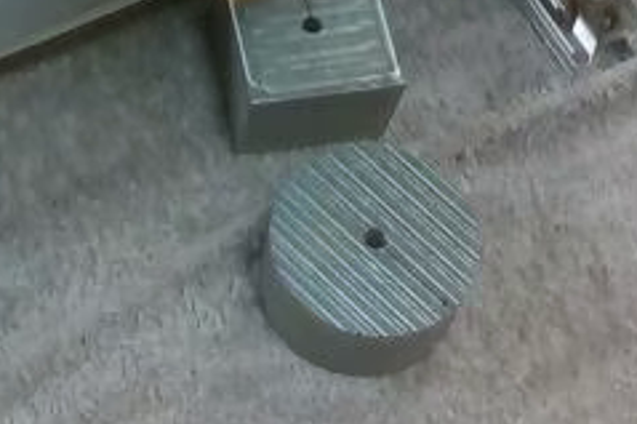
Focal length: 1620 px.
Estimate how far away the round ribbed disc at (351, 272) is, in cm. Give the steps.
Real span ≈ 5.4 cm
Edge pixels: (296, 351), (427, 166)
Span in pixels = √((427 − 296)² + (351 − 166)²) = 227 px
Depth = focal length × real span ÷ span in pixels = 1620 × 5.4 ÷ 227 = 38.5 cm
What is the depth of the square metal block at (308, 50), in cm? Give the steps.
Real span ≈ 4.1 cm
Edge pixels: (226, 61), (390, 41)
Span in pixels = √((390 − 226)² + (61 − 41)²) = 165 px
Depth = focal length × real span ÷ span in pixels = 1620 × 4.1 ÷ 165 = 40.3 cm
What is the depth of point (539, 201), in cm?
41.4
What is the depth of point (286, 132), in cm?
40.8
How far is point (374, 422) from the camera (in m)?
0.387
